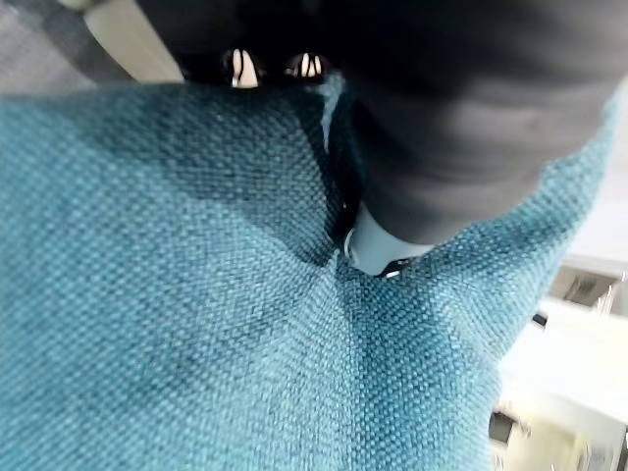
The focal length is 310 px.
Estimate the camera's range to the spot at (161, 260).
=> 7.3 cm.
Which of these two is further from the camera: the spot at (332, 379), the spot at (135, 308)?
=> The spot at (332, 379).
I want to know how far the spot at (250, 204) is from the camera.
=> 8.1 cm.
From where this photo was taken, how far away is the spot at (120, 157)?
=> 6.9 cm.
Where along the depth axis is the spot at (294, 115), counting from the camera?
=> 8.2 cm.
